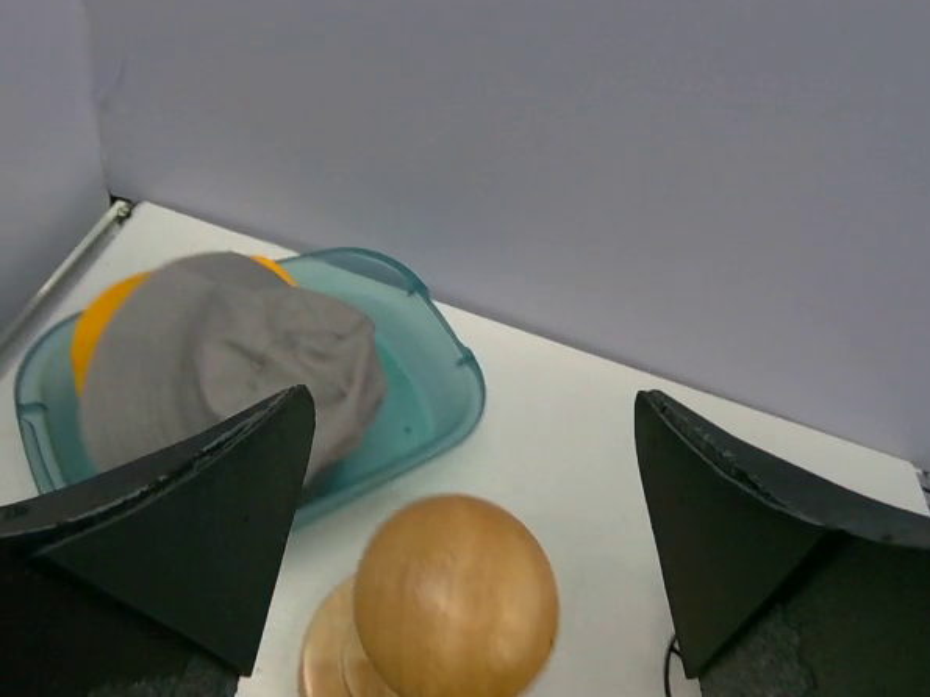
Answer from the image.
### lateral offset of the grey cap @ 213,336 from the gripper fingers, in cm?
left 19.9

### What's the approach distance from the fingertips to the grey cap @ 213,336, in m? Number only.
0.186

